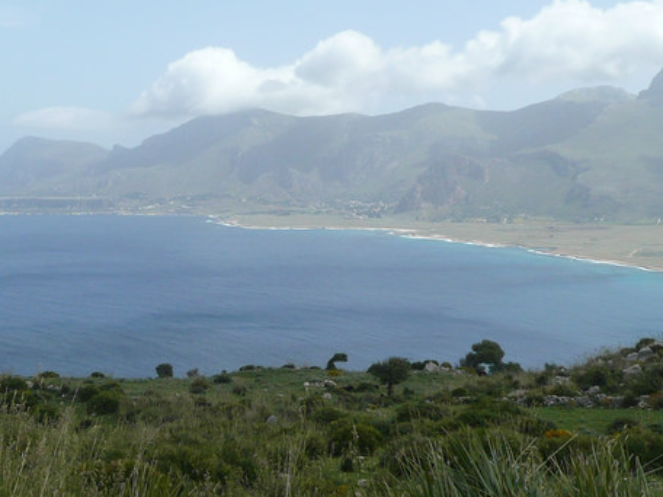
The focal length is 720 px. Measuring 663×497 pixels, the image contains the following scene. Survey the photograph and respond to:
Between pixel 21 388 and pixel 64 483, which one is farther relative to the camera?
pixel 21 388

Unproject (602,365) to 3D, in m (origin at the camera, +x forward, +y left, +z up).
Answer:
(25.69, -8.28, -3.64)

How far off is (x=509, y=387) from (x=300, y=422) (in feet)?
37.9

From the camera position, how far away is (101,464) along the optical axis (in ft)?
23.0

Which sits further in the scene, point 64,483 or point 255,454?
point 255,454

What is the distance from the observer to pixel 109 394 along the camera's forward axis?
70.5 ft

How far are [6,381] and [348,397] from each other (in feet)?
39.2

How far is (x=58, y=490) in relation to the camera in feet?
13.8

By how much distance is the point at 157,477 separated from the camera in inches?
162

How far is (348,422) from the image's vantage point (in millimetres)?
15259

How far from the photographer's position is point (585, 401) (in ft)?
67.1

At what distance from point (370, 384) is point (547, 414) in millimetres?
10305

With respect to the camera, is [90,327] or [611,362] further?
[90,327]

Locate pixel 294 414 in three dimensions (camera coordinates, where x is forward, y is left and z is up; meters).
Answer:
(18.78, 1.12, -4.19)

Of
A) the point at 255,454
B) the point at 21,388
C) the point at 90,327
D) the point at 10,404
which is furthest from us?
the point at 90,327

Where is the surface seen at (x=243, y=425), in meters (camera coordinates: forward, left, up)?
(16.70, 2.14, -4.02)

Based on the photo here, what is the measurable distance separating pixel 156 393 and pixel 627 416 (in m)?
14.9

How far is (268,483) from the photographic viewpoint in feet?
21.3

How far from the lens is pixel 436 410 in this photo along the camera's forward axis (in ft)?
61.0

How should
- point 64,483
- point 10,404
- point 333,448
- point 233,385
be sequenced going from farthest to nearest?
point 233,385
point 10,404
point 333,448
point 64,483

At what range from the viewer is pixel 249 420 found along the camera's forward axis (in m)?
17.4

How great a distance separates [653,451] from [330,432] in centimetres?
522

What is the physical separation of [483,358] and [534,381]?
11874 mm
